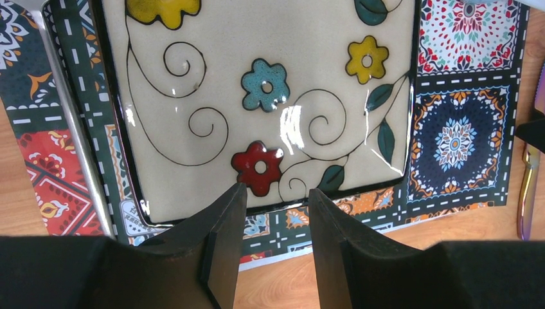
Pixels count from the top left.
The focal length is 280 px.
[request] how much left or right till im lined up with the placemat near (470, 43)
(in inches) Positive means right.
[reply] +6.6
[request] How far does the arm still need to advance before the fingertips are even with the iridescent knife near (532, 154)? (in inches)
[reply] 4.6
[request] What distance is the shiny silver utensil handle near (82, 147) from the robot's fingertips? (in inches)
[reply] 5.1
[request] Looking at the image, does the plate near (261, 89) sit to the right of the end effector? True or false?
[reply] False
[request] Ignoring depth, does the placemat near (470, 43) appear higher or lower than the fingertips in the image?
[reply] Higher
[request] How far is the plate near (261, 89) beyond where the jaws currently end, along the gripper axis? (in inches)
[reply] 3.1
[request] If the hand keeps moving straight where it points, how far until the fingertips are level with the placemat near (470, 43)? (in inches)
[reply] 6.0
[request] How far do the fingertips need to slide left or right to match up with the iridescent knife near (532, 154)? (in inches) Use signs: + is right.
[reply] +10.9
